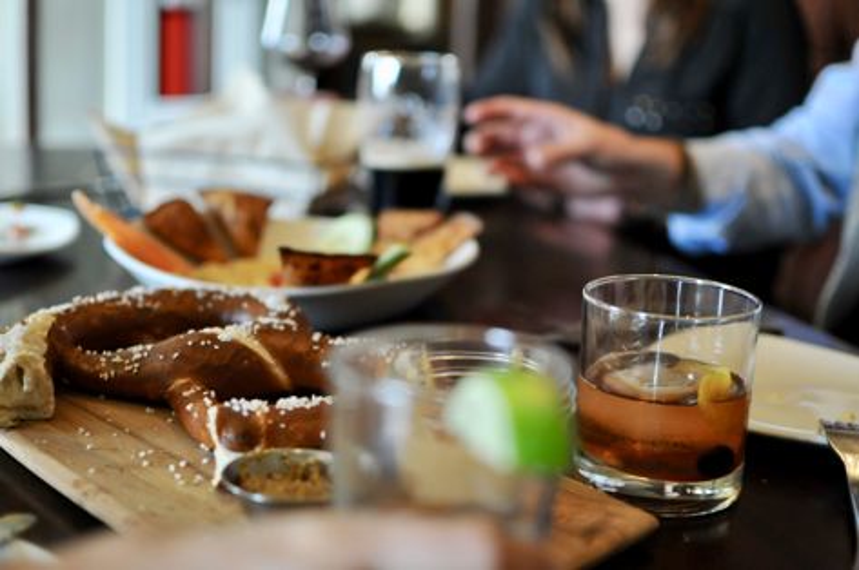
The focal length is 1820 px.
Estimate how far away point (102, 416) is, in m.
0.907
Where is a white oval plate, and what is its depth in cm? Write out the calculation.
Position in the image: (329, 294)
Edge pixels: (104, 247), (467, 265)
Apparent size = sqrt((467 - 104)^2 + (265 - 247)^2) = 363 px
Real size ≈ 21.7 cm
Distance = focal length * real size / apparent size = 1820 * 21.7 / 363 = 108.8 cm
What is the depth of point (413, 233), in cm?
123.0
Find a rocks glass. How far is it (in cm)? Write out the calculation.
Position in the image: (665, 391)
Edge pixels: (665, 276), (665, 516)
Apparent size = 516 - 276 = 240 px
Real size ≈ 11.5 cm
Distance = focal length * real size / apparent size = 1820 * 11.5 / 240 = 87.2 cm
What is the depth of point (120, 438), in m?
0.885
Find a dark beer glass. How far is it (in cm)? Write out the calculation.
Position in the image: (407, 126)
Edge pixels: (402, 206), (411, 53)
Apparent size = sqrt((411 - 402)^2 + (206 - 53)^2) = 153 px
Real size ≈ 12.1 cm
Distance = focal length * real size / apparent size = 1820 * 12.1 / 153 = 143.9 cm
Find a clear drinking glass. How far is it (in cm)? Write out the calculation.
Position in the image: (416, 432)
Edge pixels: (331, 362), (552, 500)
Apparent size = sqrt((552 - 331)^2 + (500 - 362)^2) = 261 px
Real size ≈ 10.1 cm
Distance = focal length * real size / apparent size = 1820 * 10.1 / 261 = 70.4 cm
